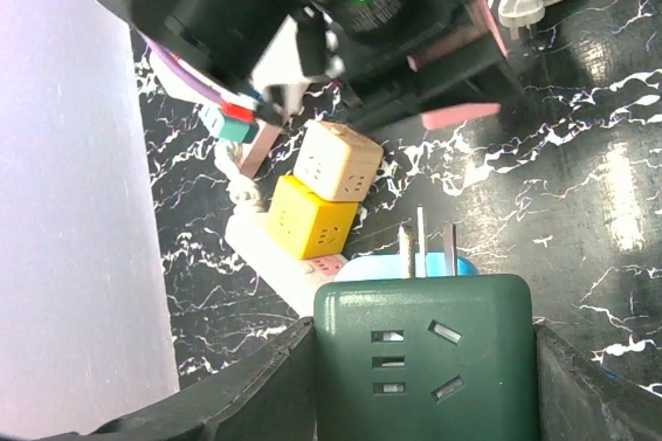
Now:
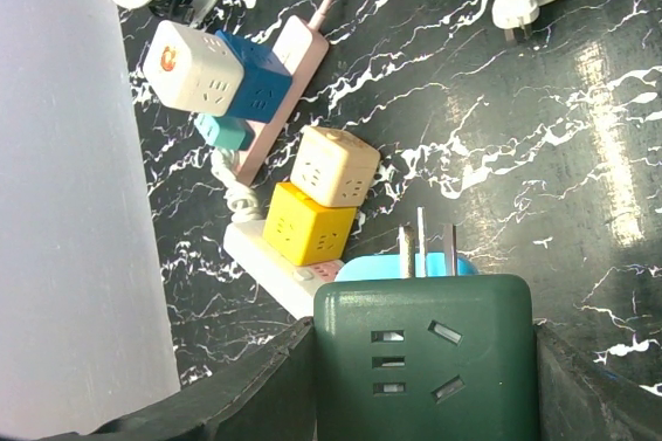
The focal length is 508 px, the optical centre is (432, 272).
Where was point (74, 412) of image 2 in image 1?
[72, 401]
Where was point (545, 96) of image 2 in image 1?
[548, 96]
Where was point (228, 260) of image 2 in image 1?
[229, 252]
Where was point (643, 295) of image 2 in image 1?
[641, 295]
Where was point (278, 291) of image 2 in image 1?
[279, 284]
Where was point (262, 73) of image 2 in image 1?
hidden
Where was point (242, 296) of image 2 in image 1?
[242, 288]
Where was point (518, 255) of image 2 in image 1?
[518, 253]
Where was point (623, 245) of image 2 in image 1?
[622, 245]
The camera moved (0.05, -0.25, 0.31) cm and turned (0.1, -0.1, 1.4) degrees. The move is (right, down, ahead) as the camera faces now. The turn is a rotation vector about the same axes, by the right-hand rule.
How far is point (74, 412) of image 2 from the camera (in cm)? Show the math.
Match in image 1: (72, 401)
Lens distortion: small
Corrected for the turn = (72, 401) rotated by (-0.1, 0.1, -1.4) degrees = (76, 411)
Disparity in x = 76 - 74 = 2 px, too small to triangulate
Depth ≈ 61.6 cm
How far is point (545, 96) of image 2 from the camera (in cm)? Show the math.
Match in image 1: (548, 96)
Lens distortion: small
Corrected for the turn = (548, 96) rotated by (-0.1, 0.1, -1.4) degrees = (545, 94)
Disparity in y = 94 - 96 = -2 px, too small to triangulate
Depth ≈ 39.9 cm
